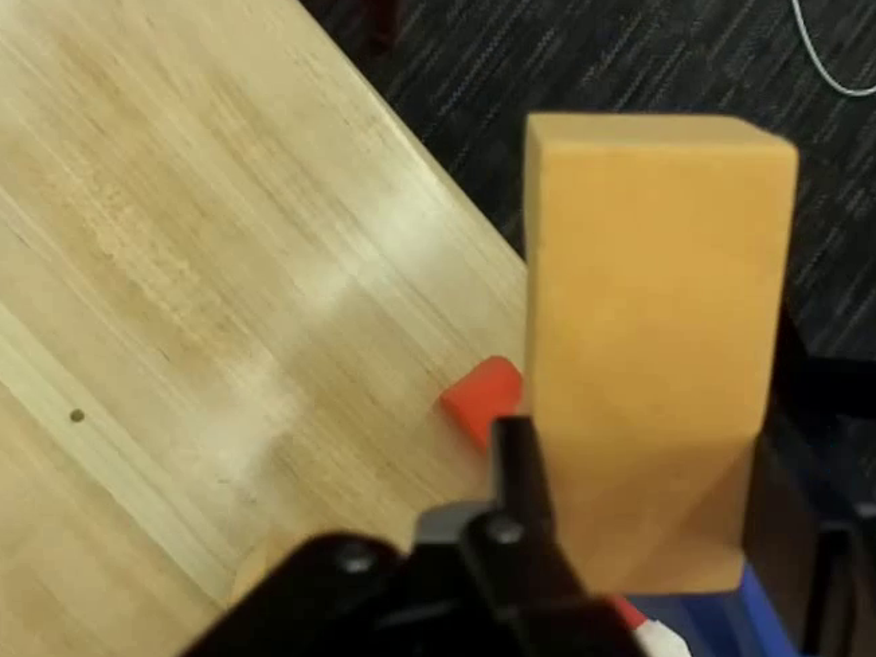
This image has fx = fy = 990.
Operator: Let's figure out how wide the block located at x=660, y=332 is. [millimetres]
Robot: 40 millimetres
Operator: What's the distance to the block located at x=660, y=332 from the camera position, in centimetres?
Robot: 15.8 centimetres
